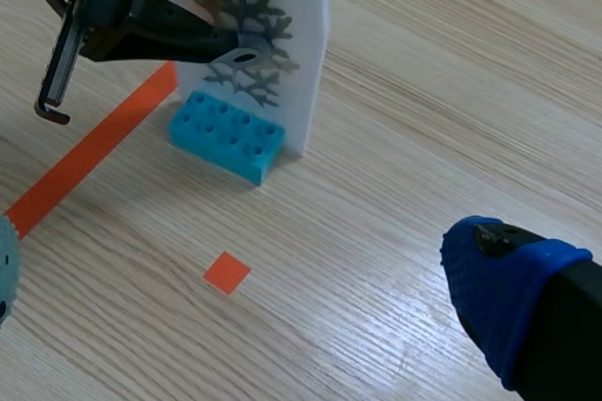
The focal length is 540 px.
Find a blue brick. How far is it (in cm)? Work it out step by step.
Position in the image: (234, 140)
Endpoints: (176, 112), (273, 157)
Size in the image = √((273 - 176)² + (157 - 112)²) = 107 px
Real size ≈ 6.7 cm
Distance = focal length · real size / size in the image = 540 · 6.7 / 107 = 33.8 cm
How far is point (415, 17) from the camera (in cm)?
42.7
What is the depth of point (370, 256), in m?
0.323
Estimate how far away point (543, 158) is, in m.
0.374
